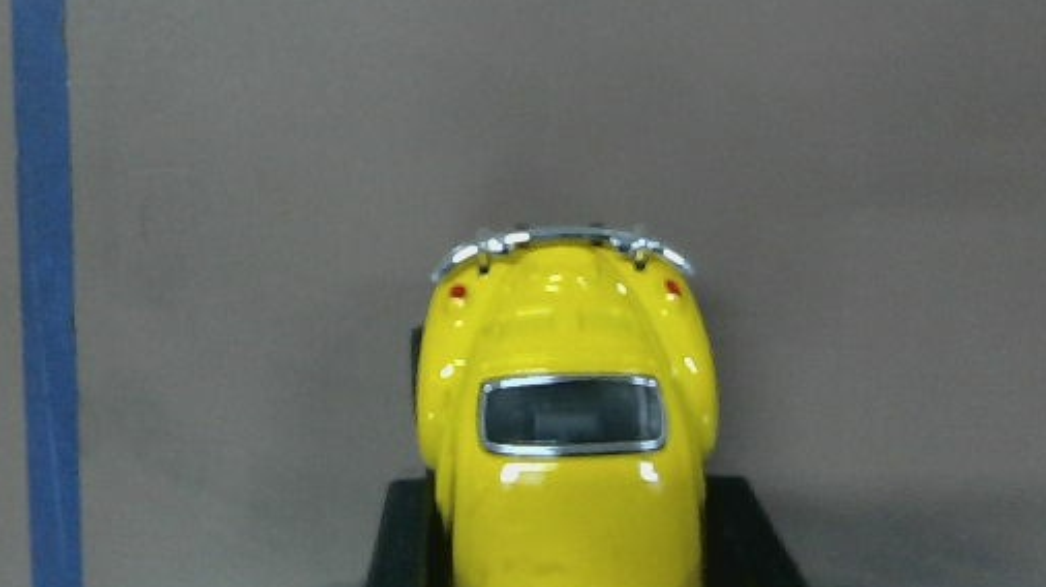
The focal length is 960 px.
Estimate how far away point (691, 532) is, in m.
0.133
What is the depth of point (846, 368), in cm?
18.3
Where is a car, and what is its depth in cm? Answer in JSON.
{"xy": [563, 375], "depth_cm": 13.4}
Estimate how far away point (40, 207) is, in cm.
17.9
